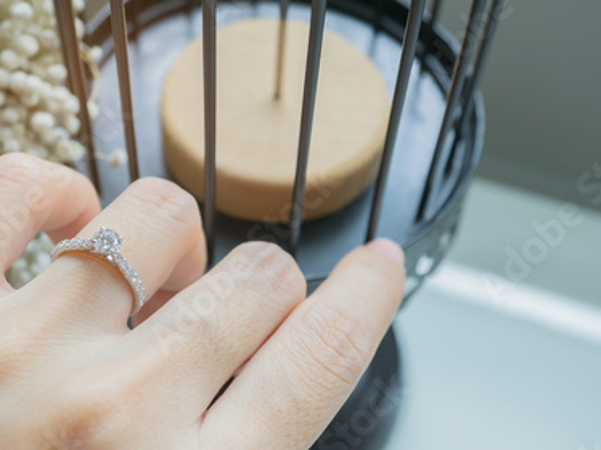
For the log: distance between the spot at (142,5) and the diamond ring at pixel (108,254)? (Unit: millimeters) Around 128 millimeters, point to point.
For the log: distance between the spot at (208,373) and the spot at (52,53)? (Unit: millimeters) Around 106 millimeters, point to point.
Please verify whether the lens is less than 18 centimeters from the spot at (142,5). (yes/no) No.
